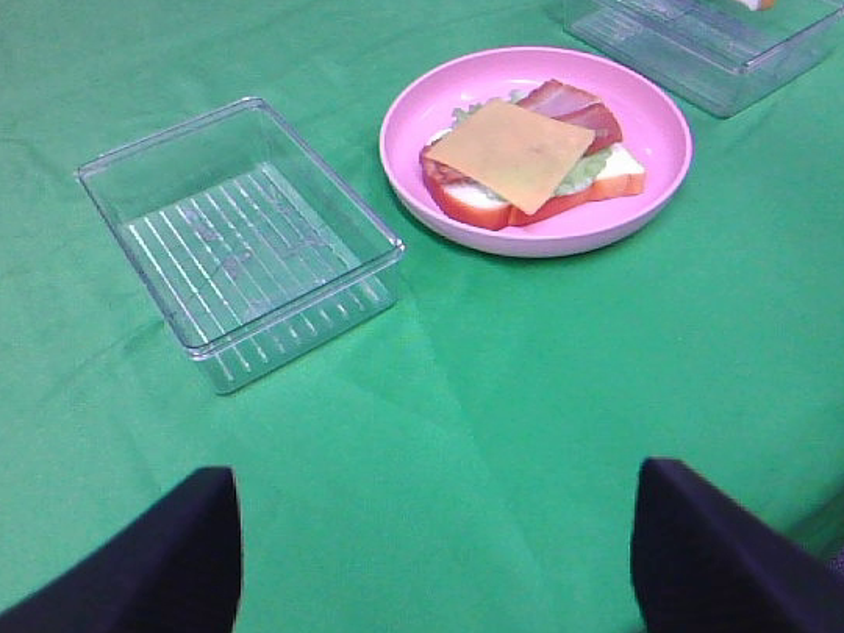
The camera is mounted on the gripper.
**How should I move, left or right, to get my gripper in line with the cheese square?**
right

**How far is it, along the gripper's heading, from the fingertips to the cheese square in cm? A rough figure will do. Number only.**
42

